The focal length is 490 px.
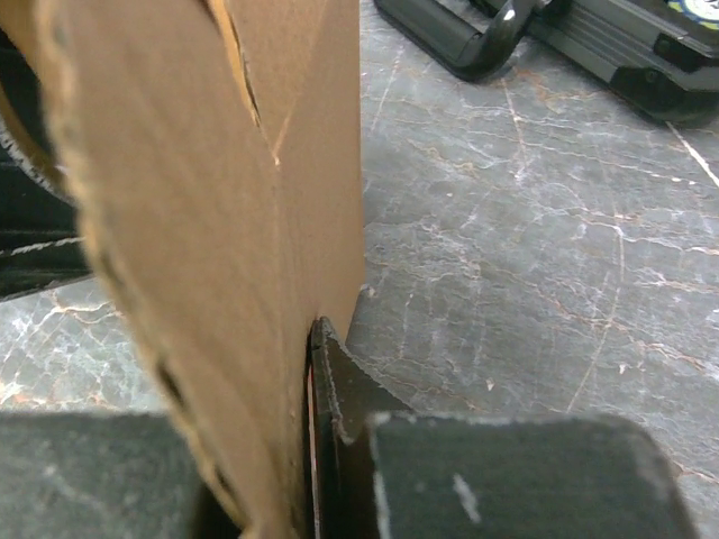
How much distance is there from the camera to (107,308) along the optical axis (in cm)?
27.1

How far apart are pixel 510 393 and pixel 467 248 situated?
0.255ft

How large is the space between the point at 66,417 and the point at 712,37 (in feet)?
0.981

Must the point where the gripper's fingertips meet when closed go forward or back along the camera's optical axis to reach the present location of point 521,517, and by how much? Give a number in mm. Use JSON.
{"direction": "back", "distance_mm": 118}

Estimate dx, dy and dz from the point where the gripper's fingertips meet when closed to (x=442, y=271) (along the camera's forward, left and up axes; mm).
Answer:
(110, -59, 16)

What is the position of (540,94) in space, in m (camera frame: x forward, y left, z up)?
(0.309, -0.110, 0.107)

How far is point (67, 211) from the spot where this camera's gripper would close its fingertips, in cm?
11.4

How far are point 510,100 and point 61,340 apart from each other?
305 mm

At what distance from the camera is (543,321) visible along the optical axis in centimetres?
24.0

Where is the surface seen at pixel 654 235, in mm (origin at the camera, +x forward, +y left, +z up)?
(256, -146, 17)

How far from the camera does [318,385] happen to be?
0.091m

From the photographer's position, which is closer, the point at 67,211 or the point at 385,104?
the point at 67,211

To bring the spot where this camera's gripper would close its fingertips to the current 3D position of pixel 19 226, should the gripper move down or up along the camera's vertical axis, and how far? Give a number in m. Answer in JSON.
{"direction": "up", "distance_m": 0.034}

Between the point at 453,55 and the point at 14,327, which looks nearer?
the point at 14,327

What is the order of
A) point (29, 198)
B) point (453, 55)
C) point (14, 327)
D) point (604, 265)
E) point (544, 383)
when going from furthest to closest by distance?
point (453, 55), point (14, 327), point (604, 265), point (544, 383), point (29, 198)

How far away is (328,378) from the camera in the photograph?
0.094m

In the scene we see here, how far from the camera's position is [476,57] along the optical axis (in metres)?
0.304

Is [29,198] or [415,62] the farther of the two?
[415,62]

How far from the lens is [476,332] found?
24.1 centimetres

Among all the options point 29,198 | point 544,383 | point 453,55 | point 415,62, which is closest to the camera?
point 29,198

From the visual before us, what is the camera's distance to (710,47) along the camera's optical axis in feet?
0.772

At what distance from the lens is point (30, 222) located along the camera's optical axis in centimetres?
17.8

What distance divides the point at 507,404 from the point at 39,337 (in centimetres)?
25.7

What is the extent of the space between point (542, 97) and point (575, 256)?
0.112m

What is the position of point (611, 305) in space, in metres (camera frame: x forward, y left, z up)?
(0.241, -0.118, -0.017)

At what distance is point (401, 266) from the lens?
262 mm

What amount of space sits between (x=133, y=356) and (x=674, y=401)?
25.9 centimetres
